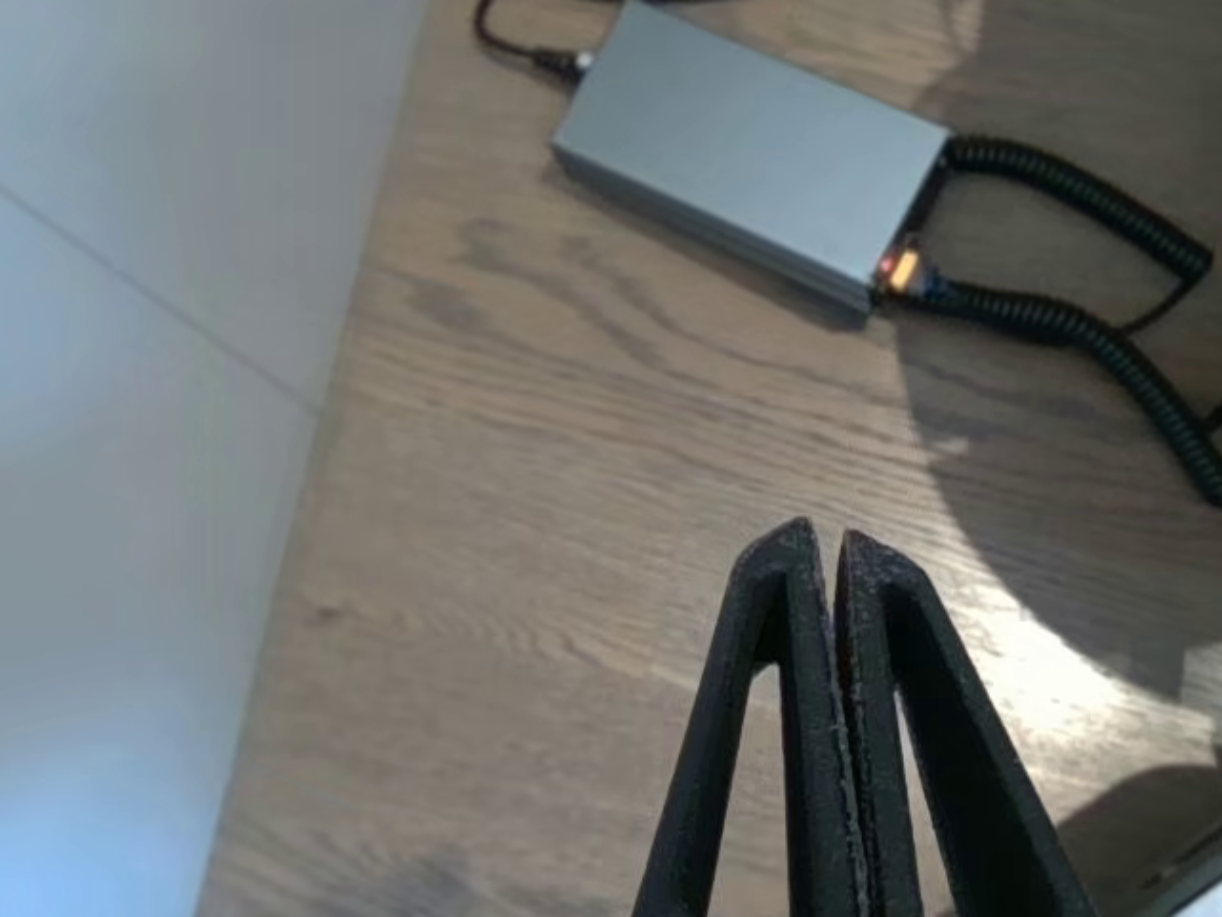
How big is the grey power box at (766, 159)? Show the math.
Real span ≈ 23.0 cm
Edges: (585, 75), (905, 223)
Span in pixels = √((905 − 585)² + (223 − 75)²) = 353 px
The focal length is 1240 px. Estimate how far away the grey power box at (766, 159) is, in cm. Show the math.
Depth = focal length × real span ÷ span in pixels = 1240 × 23.0 ÷ 353 = 80.8 cm
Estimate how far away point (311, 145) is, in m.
0.736
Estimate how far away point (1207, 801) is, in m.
0.751
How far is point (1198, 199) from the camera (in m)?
0.791
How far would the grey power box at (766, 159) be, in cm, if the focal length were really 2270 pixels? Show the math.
Depth = focal length × real span ÷ span in pixels = 2270 × 23.0 ÷ 353 = 147.9 cm
